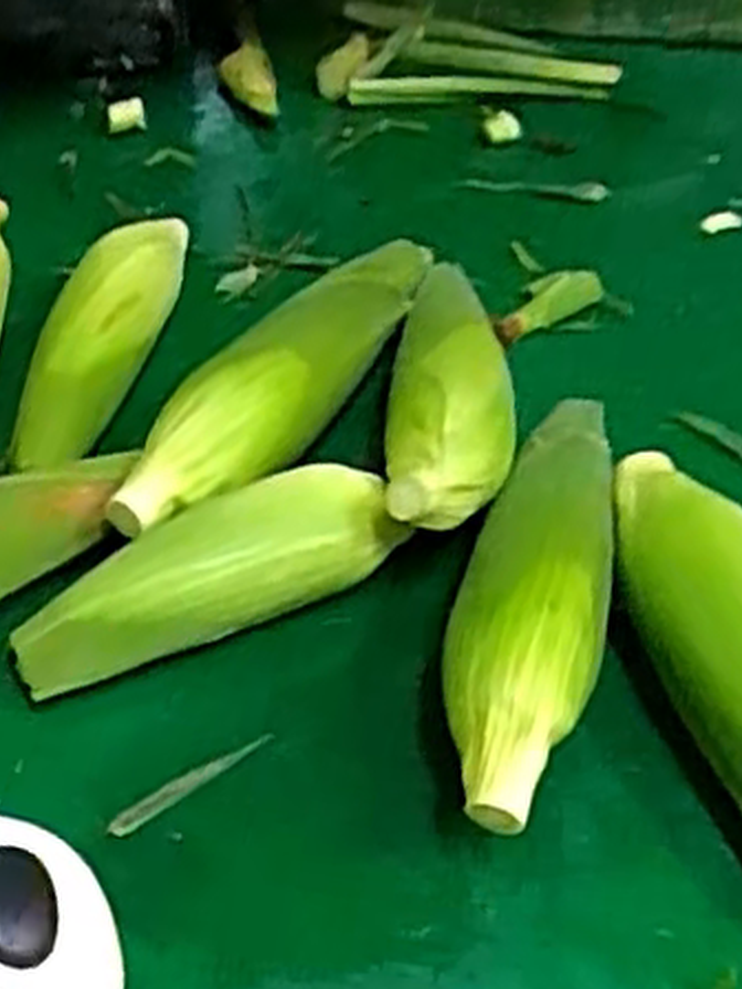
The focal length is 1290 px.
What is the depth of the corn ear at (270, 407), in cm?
69.6
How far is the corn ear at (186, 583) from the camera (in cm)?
62.3
